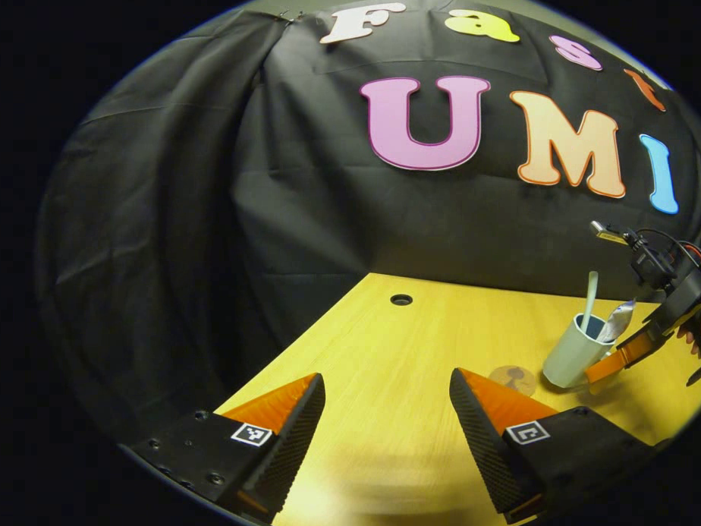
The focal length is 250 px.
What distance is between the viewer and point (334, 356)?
37.5 cm

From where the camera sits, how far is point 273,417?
0.087 metres

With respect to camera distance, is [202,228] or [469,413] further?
[202,228]

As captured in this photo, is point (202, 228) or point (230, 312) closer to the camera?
point (202, 228)

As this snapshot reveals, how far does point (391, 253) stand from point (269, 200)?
0.378 metres

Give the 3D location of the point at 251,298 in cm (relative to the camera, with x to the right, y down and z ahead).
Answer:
(-33.0, 12.8, 74.7)

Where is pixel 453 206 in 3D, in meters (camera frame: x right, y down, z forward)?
(0.240, -0.157, 0.527)

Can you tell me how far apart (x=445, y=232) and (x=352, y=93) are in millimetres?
487

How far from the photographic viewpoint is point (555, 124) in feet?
1.086

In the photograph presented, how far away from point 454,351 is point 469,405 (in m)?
0.306

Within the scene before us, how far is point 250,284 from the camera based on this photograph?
736 millimetres

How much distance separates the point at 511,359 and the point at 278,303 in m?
0.681

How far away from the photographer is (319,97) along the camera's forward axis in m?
0.508

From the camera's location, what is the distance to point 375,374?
32.7cm

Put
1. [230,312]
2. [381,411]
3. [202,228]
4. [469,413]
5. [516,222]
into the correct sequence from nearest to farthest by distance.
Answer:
[469,413] < [381,411] < [516,222] < [202,228] < [230,312]

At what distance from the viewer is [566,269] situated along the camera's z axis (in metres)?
0.462

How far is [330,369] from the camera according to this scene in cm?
34.5
